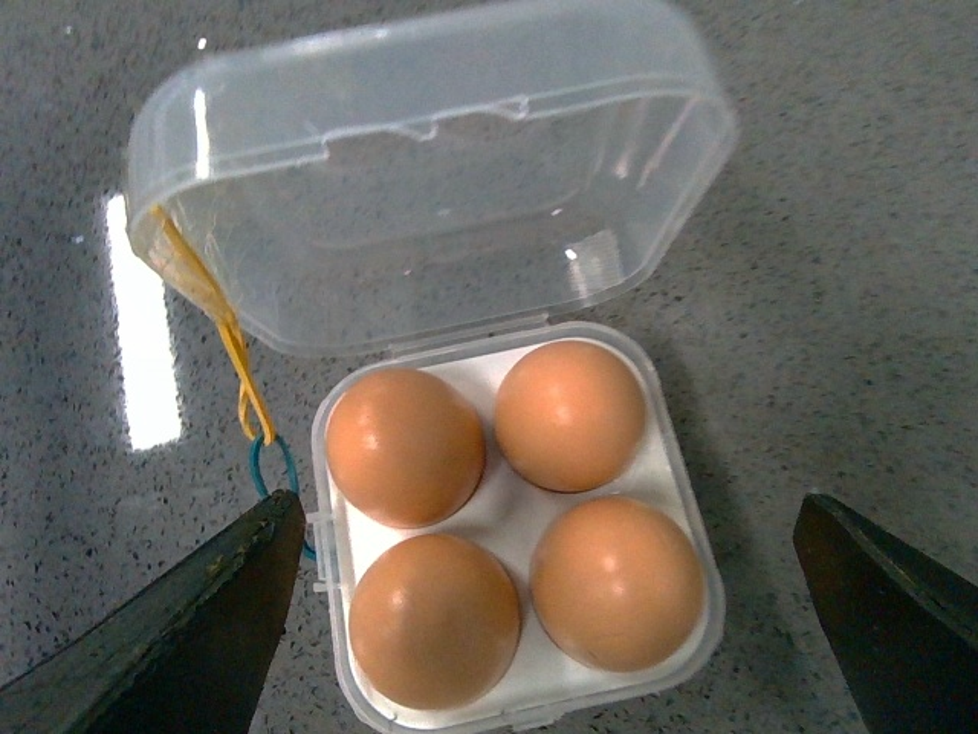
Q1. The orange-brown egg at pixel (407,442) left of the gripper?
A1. Yep.

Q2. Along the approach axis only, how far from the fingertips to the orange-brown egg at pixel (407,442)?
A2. Approximately 4.2 centimetres.

